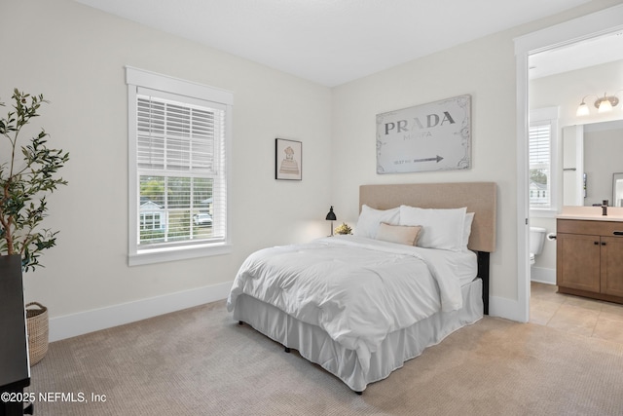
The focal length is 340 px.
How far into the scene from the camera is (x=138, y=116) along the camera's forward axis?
10.5 ft

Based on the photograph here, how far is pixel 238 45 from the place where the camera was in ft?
11.8

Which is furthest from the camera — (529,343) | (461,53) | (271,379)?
(461,53)

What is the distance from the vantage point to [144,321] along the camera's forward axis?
3.18 m

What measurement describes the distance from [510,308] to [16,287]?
142 inches

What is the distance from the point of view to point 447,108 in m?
3.64

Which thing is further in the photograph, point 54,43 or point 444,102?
point 444,102

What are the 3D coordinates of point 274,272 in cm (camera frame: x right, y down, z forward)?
(-28, 49, 259)

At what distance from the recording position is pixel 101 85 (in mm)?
2943

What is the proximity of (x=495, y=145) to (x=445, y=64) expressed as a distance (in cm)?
106

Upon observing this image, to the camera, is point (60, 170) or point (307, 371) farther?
point (60, 170)

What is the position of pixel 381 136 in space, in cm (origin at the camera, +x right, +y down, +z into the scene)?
(87, -89, 429)

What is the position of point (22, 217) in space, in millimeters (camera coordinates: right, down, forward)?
(-2074, 70, 2457)

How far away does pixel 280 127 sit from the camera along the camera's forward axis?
14.2 ft

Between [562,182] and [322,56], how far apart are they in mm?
3341

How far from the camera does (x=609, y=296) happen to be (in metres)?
3.65

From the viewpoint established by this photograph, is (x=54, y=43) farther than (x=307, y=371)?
Yes

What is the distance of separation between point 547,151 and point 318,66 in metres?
3.11

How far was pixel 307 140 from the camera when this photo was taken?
465 cm

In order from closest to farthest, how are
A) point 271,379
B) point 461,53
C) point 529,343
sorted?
point 271,379 < point 529,343 < point 461,53

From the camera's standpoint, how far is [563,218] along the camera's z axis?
154 inches

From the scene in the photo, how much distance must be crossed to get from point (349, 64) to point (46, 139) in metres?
3.15

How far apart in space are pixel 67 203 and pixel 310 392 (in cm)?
239
